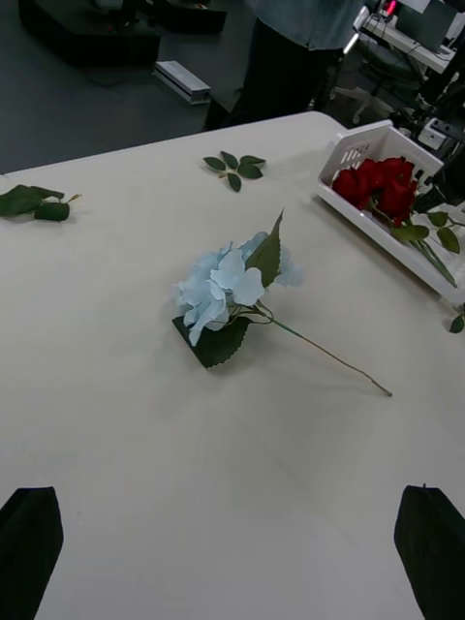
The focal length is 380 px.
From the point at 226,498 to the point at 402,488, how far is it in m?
0.210

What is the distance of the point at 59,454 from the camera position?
333 mm

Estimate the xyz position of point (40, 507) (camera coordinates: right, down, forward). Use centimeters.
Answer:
(-4.7, 4.8, 9.2)

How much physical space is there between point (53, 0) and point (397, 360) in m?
3.001

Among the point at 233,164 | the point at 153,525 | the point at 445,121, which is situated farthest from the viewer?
the point at 233,164

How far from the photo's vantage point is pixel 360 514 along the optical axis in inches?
15.33

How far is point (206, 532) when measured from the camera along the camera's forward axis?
0.334 metres

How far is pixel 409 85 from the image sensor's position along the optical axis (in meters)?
3.270

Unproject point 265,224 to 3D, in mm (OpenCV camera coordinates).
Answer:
(60, -147, 648)

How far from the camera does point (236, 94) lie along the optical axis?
2.526 meters

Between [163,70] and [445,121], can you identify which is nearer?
[445,121]

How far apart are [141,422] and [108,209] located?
1.048 ft

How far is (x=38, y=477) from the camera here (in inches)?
12.50

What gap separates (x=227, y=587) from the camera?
313mm

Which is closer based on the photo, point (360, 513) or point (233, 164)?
point (360, 513)

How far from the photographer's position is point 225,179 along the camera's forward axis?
691 mm

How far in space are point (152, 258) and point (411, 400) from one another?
1.308 ft

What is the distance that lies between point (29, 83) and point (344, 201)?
84.25 inches

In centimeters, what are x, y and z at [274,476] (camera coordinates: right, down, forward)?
(4.5, 16.9, 38.5)

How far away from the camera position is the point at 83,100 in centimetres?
212.0

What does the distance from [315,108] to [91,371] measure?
7.778 feet

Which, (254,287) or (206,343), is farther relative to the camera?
(206,343)

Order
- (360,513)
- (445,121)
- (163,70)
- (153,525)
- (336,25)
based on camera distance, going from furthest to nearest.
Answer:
(163,70)
(336,25)
(445,121)
(360,513)
(153,525)
